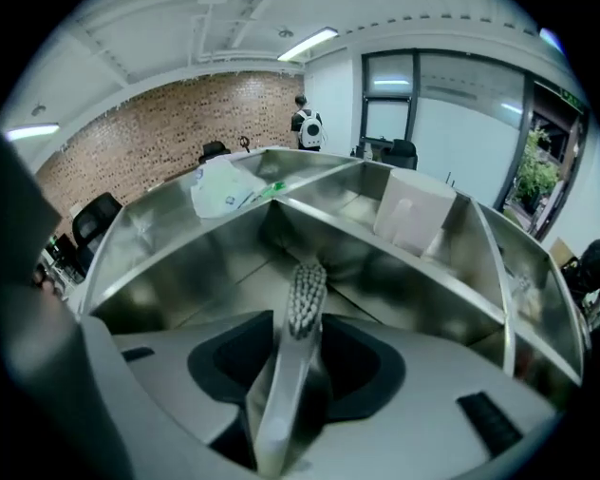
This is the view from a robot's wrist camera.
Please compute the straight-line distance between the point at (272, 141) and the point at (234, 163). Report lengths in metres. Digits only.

3.26

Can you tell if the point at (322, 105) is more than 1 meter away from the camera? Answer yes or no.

Yes

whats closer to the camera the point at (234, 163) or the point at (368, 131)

point at (234, 163)

